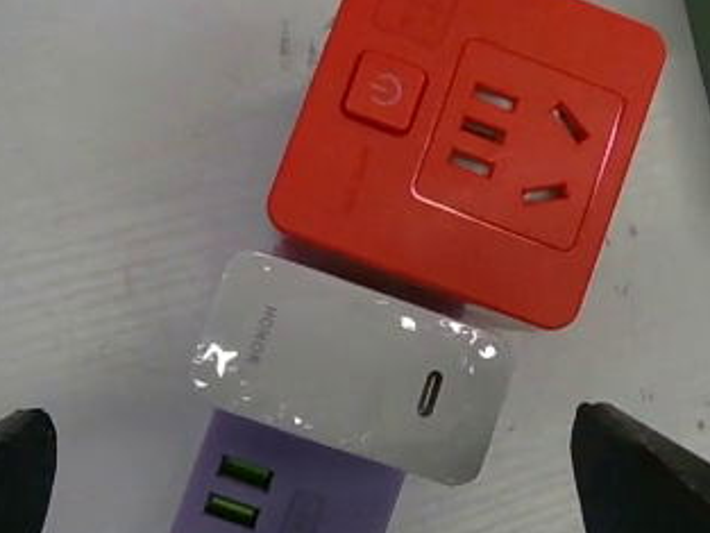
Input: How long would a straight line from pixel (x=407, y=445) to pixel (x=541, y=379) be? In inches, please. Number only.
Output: 4.0
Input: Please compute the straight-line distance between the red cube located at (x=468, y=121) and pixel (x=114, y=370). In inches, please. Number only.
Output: 5.1
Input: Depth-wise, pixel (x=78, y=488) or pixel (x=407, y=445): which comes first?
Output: pixel (x=407, y=445)
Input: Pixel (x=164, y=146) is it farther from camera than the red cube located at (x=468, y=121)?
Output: Yes.
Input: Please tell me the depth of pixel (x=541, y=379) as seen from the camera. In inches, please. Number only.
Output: 9.7
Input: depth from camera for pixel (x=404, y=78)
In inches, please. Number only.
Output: 6.0
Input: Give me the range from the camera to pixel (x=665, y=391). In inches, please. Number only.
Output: 9.8
